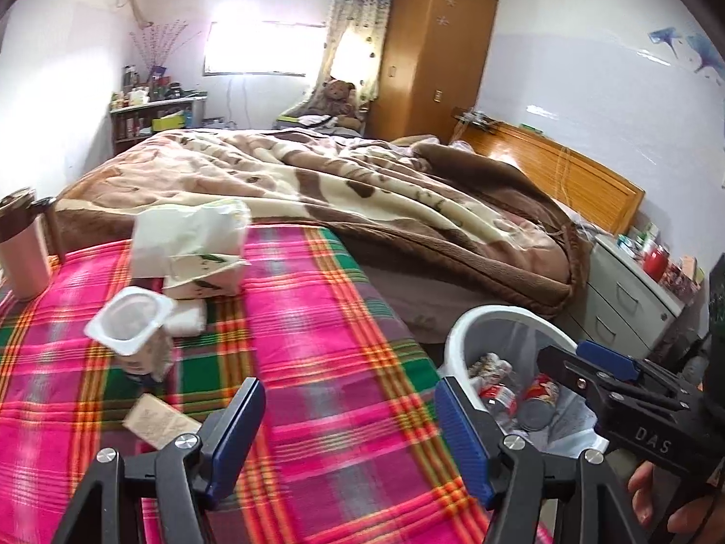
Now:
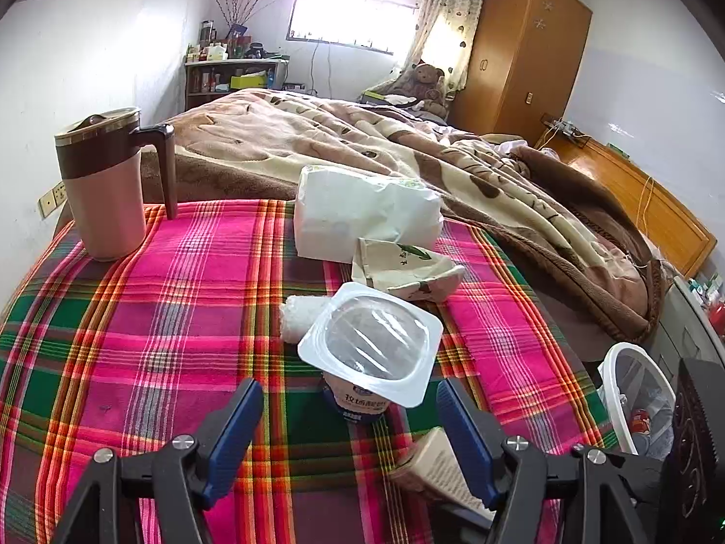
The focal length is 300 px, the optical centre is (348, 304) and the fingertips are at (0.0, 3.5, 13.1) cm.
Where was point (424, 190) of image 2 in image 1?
[233, 206]
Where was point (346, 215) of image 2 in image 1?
[160, 241]
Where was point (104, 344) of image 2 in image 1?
[20, 353]
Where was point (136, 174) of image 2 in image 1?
[36, 236]
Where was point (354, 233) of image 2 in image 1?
[167, 253]
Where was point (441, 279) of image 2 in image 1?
[215, 275]
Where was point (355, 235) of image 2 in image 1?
[167, 254]
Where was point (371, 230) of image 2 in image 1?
[182, 248]
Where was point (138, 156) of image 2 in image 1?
[36, 222]
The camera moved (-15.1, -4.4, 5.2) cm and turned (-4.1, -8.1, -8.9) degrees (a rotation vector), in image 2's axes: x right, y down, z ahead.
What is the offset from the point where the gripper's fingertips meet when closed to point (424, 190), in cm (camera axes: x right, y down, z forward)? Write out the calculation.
Same point in image 1: (233, 206)
Lens distortion: too large to triangulate
Depth by eye ~ 26.4 cm
Right of the camera ~ 7.2 cm
Down from the camera ~ -10.9 cm
From the fingertips = (right, down, depth) - fingertips = (7.2, -10.9, 26.4) - (0.0, 3.5, 13.1) = (7.2, -14.4, 13.3) cm
Between the fingers? no
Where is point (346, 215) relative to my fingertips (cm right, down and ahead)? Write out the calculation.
Same point in image 1: (160, 241)
Lens distortion: too large to triangulate
Depth by eye ~ 24.6 cm
Right of the camera ~ -0.2 cm
Down from the camera ~ -7.5 cm
From the fingertips = (right, down, depth) - fingertips = (-0.2, -7.5, 24.6) - (0.0, 3.5, 13.1) = (-0.2, -11.0, 11.5) cm
Between the fingers? no
